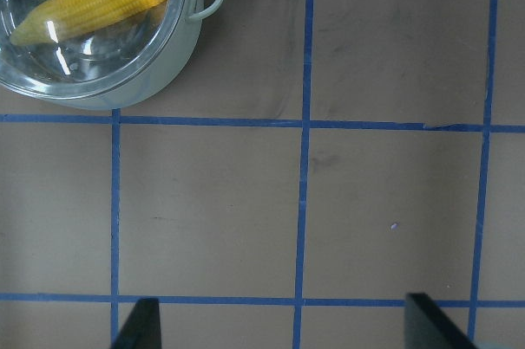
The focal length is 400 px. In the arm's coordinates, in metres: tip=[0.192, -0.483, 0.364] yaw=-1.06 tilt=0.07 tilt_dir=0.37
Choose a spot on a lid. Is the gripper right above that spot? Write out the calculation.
Lid: at (78, 42)
Spot straight below the gripper: (256, 194)
Gap right in the image ≈ -0.190 m
Gap up in the image ≈ 0.177 m
Image right, in the arm's axes = (cos(yaw), sin(yaw)) = (cos(-1.06), sin(-1.06)) = (0.489, -0.872)
Image up, in the arm's axes = (-sin(yaw), cos(yaw)) = (0.872, 0.489)
Move = gap right * image right + gap up * image up = -0.190 * (0.489, -0.872) + 0.177 * (0.872, 0.489) = (0.061, 0.252) m
New position = tip + move = (0.192, -0.483) + (0.061, 0.252) = (0.253, -0.231) m
Distance to move = sqrt(0.061^2 + 0.252^2) = 0.259 m
Lined up (within 0.02 m)? 0.259 >= 0.02, so no
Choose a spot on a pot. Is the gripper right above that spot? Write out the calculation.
Pot: at (49, 71)
Spot straight below the gripper: (256, 194)
Gap right in the image ≈ -0.214 m
Gap up in the image ≈ 0.144 m
Image right, in the arm's axes = (cos(yaw), sin(yaw)) = (cos(-1.06), sin(-1.06)) = (0.489, -0.872)
Image up, in the arm's axes = (-sin(yaw), cos(yaw)) = (0.872, 0.489)
Move = gap right * image right + gap up * image up = -0.214 * (0.489, -0.872) + 0.144 * (0.872, 0.489) = (0.021, 0.257) m
New position = tip + move = (0.192, -0.483) + (0.021, 0.257) = (0.213, -0.226) m
Distance to move = sqrt(0.021^2 + 0.257^2) = 0.258 m
Lined up (within 0.02 m)? 0.258 >= 0.02, so no
